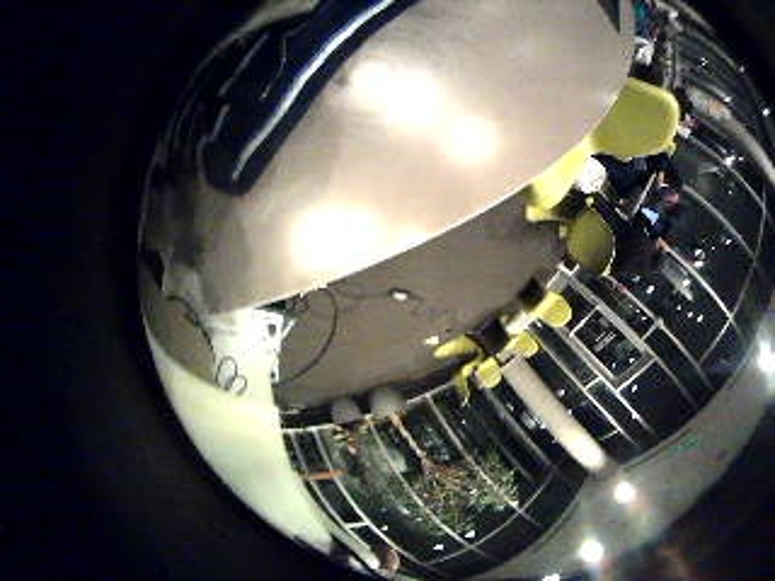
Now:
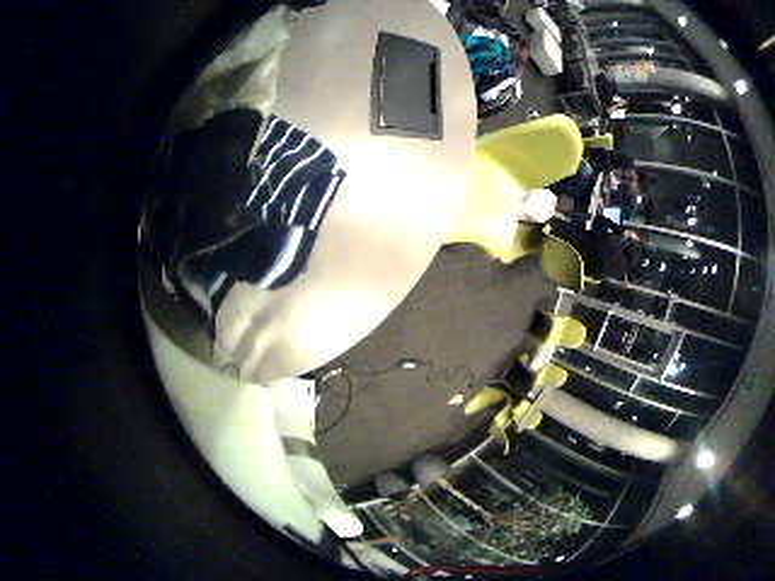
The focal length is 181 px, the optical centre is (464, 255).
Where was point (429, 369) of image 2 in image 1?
[418, 304]
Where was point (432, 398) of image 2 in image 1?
[410, 333]
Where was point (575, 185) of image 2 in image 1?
[624, 172]
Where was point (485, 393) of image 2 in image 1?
[460, 341]
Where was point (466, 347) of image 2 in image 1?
[460, 292]
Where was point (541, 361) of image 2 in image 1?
[517, 327]
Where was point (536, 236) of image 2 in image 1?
[573, 204]
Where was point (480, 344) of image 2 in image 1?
[473, 293]
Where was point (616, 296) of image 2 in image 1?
[605, 295]
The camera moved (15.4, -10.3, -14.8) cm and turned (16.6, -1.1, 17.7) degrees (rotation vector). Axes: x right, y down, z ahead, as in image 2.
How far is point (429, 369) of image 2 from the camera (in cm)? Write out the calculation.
Match in image 1: (418, 304)
Lens distortion: too large to triangulate
Depth ≈ 142.2 cm
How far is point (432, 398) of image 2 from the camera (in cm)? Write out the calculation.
Match in image 1: (410, 333)
Lens distortion: too large to triangulate
Depth ≈ 152.4 cm
